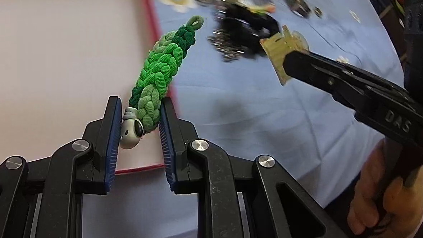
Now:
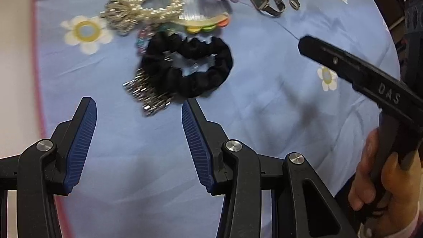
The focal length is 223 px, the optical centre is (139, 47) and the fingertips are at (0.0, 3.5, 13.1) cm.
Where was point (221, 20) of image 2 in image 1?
[270, 7]
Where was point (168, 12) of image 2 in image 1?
out of view
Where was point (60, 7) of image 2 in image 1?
out of view
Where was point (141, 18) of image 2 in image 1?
out of view
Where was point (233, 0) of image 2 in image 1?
out of view
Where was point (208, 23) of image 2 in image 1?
[260, 8]
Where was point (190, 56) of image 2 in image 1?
[253, 24]
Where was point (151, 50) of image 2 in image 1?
[228, 15]
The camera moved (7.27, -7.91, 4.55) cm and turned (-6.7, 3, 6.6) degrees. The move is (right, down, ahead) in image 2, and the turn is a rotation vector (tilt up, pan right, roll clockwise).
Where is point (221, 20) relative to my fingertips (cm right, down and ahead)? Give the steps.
In image 1: (270, 7)
Lens distortion: too large to triangulate
Depth ≈ 22.8 cm
Right of the camera ≈ 8.9 cm
Down from the camera ≈ -2.9 cm
From the fingertips = (right, down, depth) − fingertips = (8.9, -2.9, 22.8) − (0.0, 3.5, 13.1) = (8.9, -6.4, 9.7) cm
Between the fingers? no
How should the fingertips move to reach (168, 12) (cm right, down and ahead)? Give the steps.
In image 1: out of view, so can't triangulate
Depth ≈ 21.9 cm
Right of the camera = (x − centre x) × depth / focal length = (168 − 139) × 21.9 / 223 = 2.8 cm
Down from the camera = (y − centre y) × depth / focal length = (12 − 47) × 21.9 / 223 = -3.4 cm
From the fingertips = (right, down, depth) − fingertips = (2.8, -3.4, 21.9) − (0.0, 3.5, 13.1) = (2.8, -6.9, 8.8) cm
Between the fingers? no
